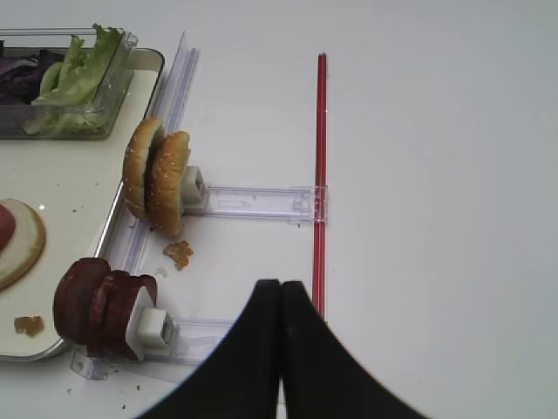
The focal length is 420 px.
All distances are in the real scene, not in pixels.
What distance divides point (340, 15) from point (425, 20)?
0.109 metres

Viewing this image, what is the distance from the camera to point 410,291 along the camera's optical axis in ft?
1.107

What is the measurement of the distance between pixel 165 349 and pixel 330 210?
0.178m

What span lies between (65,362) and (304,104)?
326 mm

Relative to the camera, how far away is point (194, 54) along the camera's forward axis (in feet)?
1.709

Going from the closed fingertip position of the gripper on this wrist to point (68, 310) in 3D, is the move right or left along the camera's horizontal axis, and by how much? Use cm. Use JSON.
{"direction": "left", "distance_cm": 13.1}

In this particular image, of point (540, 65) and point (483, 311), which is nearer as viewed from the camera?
point (483, 311)

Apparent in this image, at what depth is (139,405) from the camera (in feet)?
0.970

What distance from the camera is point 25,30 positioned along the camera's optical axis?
51.2cm

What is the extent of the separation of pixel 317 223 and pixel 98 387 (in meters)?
0.208

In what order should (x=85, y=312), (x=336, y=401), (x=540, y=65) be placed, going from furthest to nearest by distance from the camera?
1. (x=540, y=65)
2. (x=85, y=312)
3. (x=336, y=401)

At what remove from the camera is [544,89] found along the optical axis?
47.3 centimetres

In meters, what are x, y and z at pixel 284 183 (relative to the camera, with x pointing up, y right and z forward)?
(0.012, 0.003, 0.403)

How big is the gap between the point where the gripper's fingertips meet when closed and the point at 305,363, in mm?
47

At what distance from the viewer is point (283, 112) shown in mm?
460

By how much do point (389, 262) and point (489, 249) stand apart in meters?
0.086

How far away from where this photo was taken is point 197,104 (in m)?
0.472

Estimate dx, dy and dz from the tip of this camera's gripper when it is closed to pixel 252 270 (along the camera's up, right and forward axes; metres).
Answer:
(-0.036, -0.024, 0.230)

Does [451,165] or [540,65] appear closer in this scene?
[451,165]

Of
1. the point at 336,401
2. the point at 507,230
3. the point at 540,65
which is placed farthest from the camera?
the point at 540,65

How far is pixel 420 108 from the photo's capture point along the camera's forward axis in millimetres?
458

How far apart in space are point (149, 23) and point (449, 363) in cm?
51.6

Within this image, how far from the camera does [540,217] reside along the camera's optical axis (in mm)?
376

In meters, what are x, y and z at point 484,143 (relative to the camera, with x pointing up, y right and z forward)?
(0.053, 0.202, 0.428)

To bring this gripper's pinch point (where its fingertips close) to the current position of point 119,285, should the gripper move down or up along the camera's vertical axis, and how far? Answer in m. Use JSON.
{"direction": "down", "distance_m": 0.033}

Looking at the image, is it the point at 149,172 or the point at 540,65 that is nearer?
the point at 149,172

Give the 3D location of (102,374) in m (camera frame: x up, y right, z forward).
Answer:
(-0.128, -0.128, 0.308)
